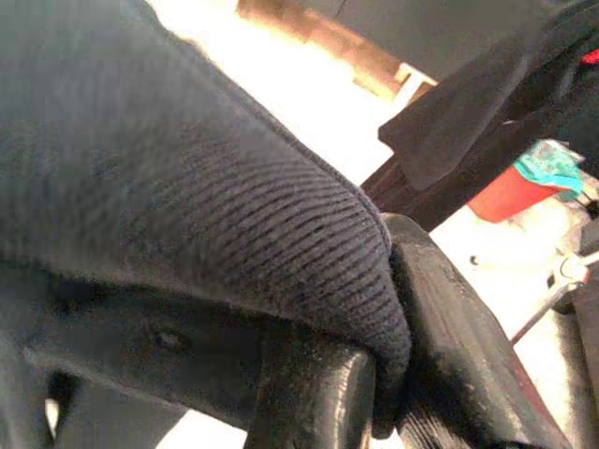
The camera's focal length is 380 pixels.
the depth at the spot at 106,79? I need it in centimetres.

5.6 centimetres

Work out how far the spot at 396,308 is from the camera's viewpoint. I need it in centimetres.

5.8 centimetres

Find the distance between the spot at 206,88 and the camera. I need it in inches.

2.4 inches

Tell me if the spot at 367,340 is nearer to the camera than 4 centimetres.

nope

